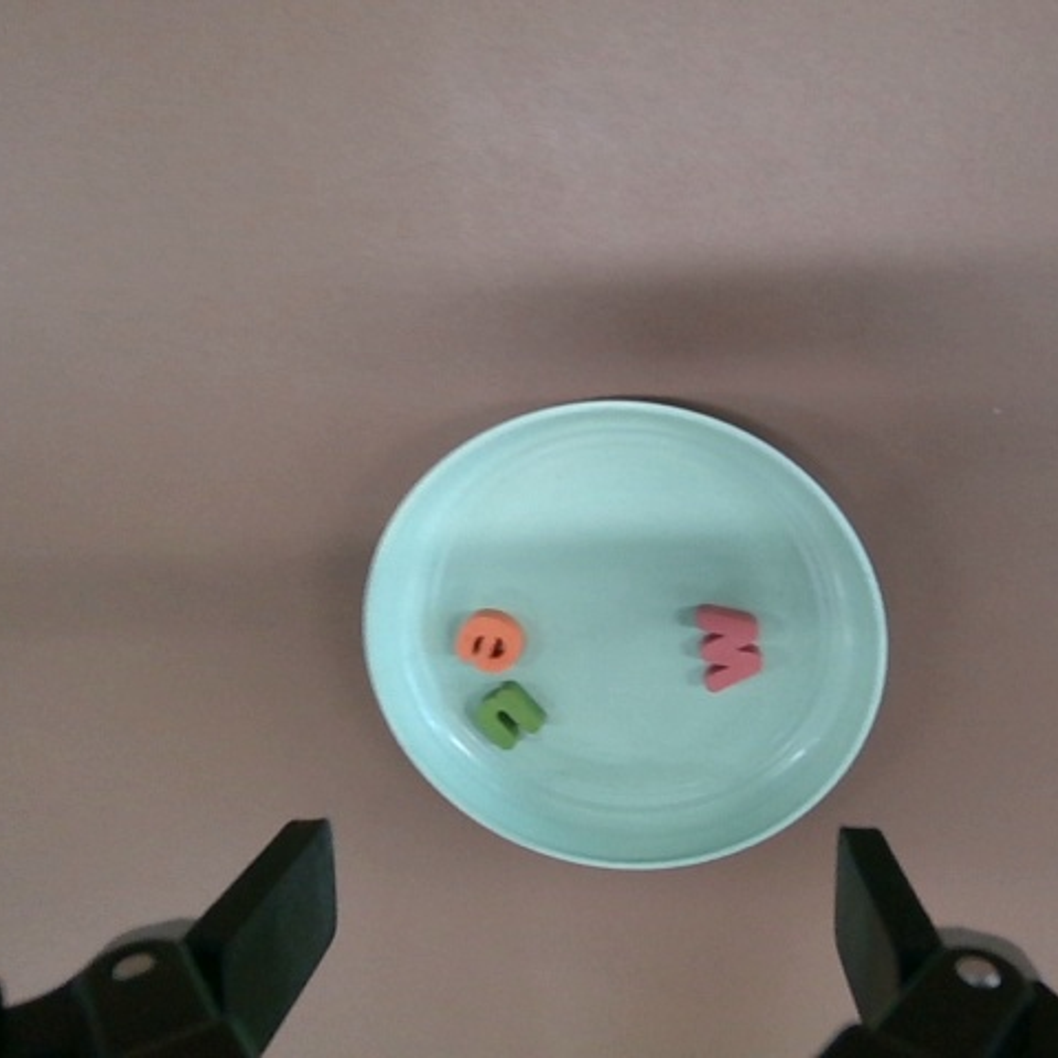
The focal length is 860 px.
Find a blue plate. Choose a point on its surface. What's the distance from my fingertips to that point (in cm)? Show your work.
Where the fingertips would meet: pixel (593, 843), depth ≈ 16.4 cm
Blue plate: pixel (602, 519), depth ≈ 32.9 cm
Forward = object depth − fingertip depth = 32.9 − 16.4 = 16.5 cm
Right of the fingertips ≈ -0.7 cm
Down from the fingertips ≈ -6.5 cm
Total distance = √(forward² + right² + down²) = √(16.5² + (-0.7)² + (-6.5)²) = 17.7 cm
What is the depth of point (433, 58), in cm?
28.1
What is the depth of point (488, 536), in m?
0.334
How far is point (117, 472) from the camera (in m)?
0.344
